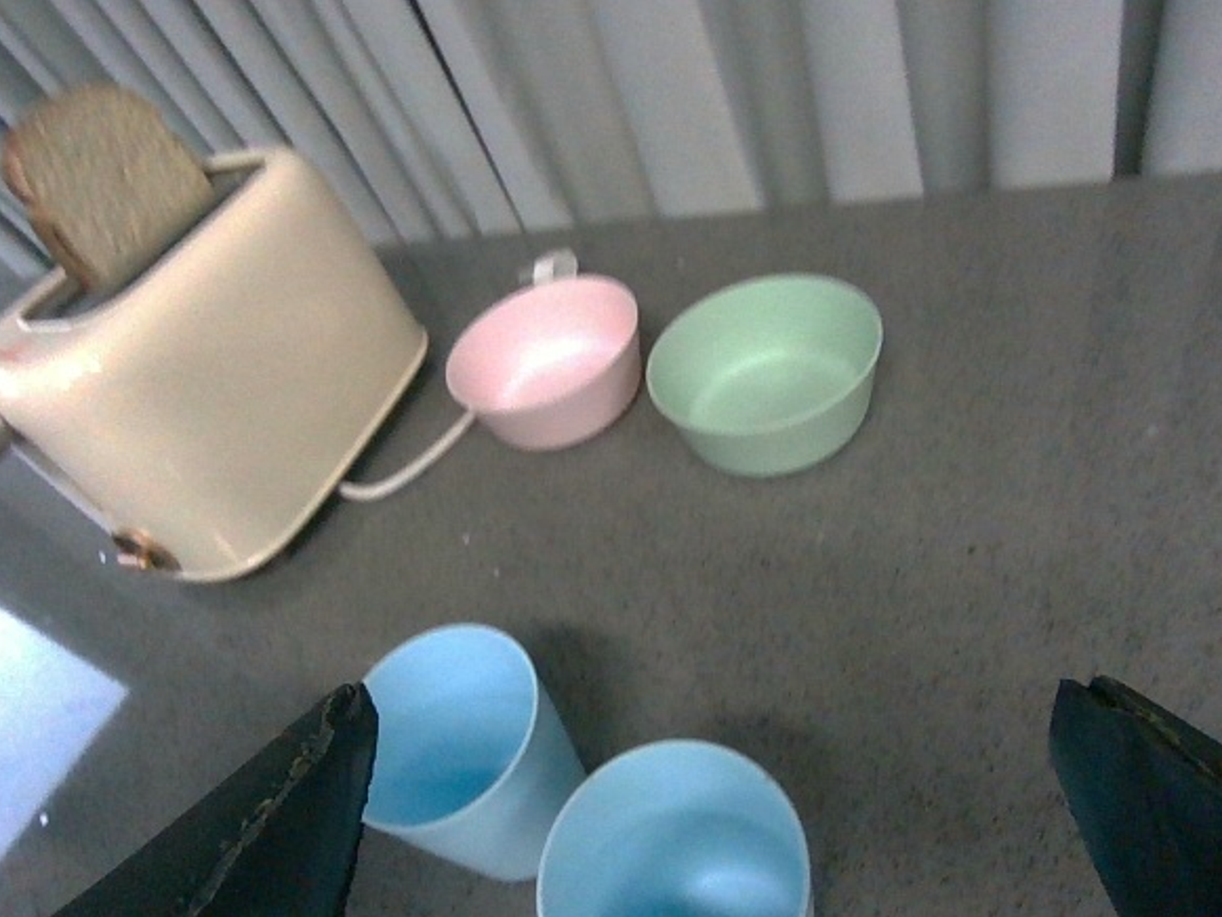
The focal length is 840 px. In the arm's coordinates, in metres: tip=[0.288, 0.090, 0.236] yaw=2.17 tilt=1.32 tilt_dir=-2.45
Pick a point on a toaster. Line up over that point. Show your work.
Toaster: pixel (196, 406)
Spot straight below the gripper: below the image
Error right in the image ≈ -0.274 m
Error up in the image ≈ 0.282 m
Image right, in the arm's axes = (cos(yaw), sin(yaw)) = (cos(2.17), sin(2.17)) = (-0.564, 0.826)
Image up, in the arm's axes = (-sin(yaw), cos(yaw)) = (-0.826, -0.564)
Move = error right · image right + error up · image up = -0.274 · (-0.564, 0.826) + 0.282 · (-0.826, -0.564) = (-0.078, -0.385) m
Target = tip + move = (0.288, 0.090) + (-0.078, -0.385) = (0.210, -0.295) m
Length of the move = √((-0.078)² + (-0.385)²) = 0.393 m
Already lined up (within 0.02 m)? 0.393 ≥ 0.02, so no
